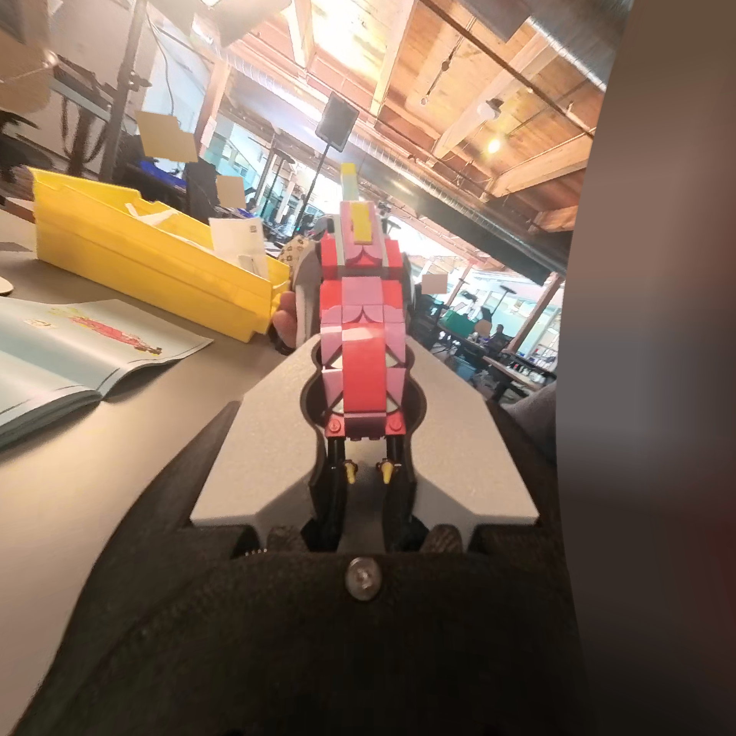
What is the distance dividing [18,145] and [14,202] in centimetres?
240.1

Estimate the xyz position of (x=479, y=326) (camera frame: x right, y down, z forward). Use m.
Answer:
(1.668, -0.623, 4.624)

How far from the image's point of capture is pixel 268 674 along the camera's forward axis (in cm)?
4.1

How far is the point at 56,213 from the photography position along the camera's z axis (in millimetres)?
359

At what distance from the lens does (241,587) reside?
1.92 inches

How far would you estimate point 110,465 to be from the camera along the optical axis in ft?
0.605

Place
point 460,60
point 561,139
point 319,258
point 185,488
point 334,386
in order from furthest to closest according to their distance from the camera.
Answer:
1. point 561,139
2. point 460,60
3. point 319,258
4. point 334,386
5. point 185,488

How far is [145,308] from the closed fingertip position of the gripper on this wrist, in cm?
39.0

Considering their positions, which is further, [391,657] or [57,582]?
[57,582]

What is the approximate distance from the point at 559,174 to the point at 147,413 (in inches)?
202.22

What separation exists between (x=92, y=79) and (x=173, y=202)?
1.430 metres

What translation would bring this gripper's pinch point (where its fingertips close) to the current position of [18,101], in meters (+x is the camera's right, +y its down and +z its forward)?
(-0.330, -0.237, 0.140)

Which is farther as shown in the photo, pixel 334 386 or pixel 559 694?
pixel 334 386

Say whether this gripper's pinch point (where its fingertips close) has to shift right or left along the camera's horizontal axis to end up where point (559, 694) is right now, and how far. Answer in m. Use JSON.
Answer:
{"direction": "right", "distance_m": 0.024}

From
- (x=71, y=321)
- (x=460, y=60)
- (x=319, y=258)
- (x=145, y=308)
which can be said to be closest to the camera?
(x=319, y=258)

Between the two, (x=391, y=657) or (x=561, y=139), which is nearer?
(x=391, y=657)

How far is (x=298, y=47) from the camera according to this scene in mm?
4134

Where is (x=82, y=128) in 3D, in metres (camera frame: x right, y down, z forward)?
(-2.049, -1.713, 2.214)

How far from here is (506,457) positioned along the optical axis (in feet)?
0.249

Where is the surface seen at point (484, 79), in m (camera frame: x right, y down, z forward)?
(1.369, -3.398, 3.633)

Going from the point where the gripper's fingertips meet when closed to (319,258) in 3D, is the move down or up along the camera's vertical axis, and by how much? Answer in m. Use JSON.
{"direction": "up", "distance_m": 0.038}

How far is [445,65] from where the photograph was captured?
11.409 ft

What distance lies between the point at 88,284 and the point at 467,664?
52.3cm

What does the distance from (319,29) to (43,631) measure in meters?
6.331

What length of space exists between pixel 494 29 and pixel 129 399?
9.822ft

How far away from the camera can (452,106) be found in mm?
4380

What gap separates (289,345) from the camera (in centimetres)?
25.1
